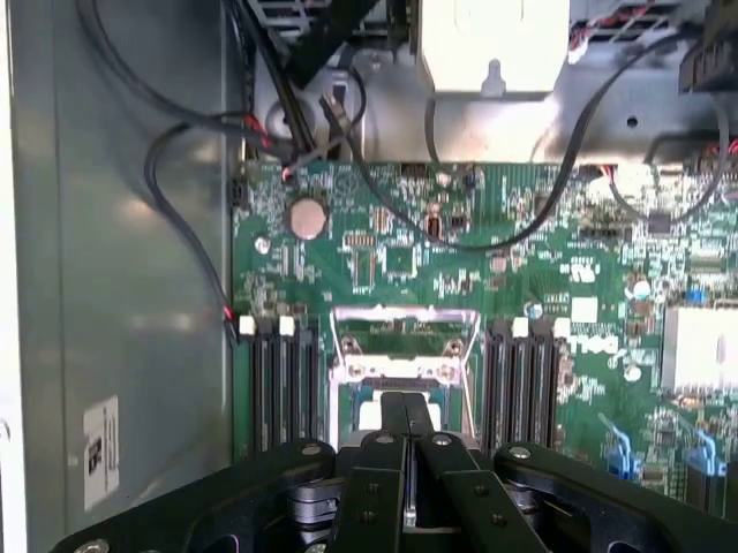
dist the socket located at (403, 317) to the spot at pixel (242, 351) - 9 cm.
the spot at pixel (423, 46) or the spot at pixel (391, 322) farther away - The spot at pixel (391, 322).
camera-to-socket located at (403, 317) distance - 24 cm.
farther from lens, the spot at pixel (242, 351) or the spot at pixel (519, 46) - The spot at pixel (242, 351).
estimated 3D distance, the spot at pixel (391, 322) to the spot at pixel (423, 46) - 13 cm.
